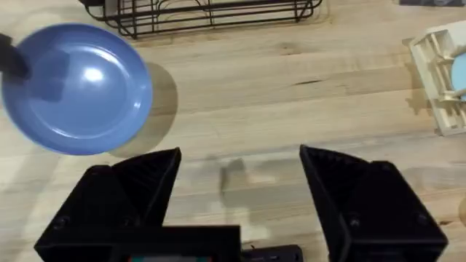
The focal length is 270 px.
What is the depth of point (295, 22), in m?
0.520
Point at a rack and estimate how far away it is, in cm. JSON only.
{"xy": [211, 14], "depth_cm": 52.2}
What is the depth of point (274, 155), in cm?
48.0
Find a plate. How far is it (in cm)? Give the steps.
Location: (76, 86)
Edges: (51, 150), (104, 29)
Span in the image = √((104 − 51)² + (150 − 29)²) = 132 px
Actual span ≈ 17.0 cm
Distance from the camera = focal length × actual span ÷ span in the image = 270 × 17.0 ÷ 132 = 34.8 cm
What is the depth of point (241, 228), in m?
0.463
